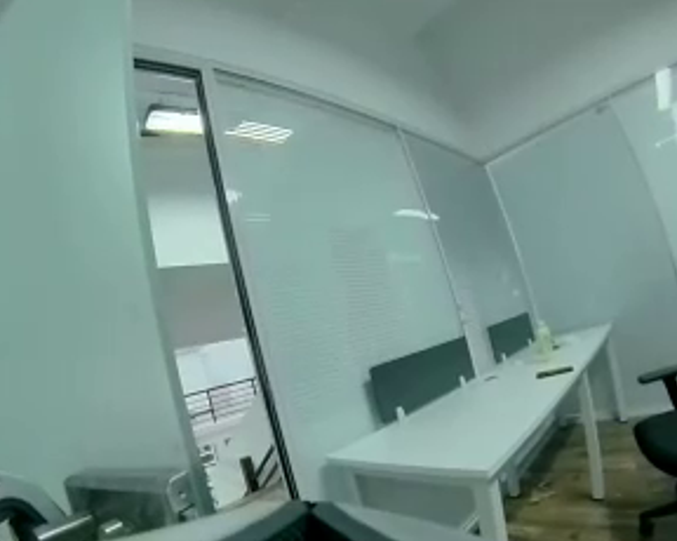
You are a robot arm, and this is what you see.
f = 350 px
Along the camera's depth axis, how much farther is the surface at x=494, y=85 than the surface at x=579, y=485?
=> 124 cm
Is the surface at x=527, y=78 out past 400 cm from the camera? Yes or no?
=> No
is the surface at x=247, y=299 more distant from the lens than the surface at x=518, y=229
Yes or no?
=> No
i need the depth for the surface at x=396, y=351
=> 149 cm
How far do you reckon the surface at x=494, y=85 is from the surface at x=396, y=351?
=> 249 cm
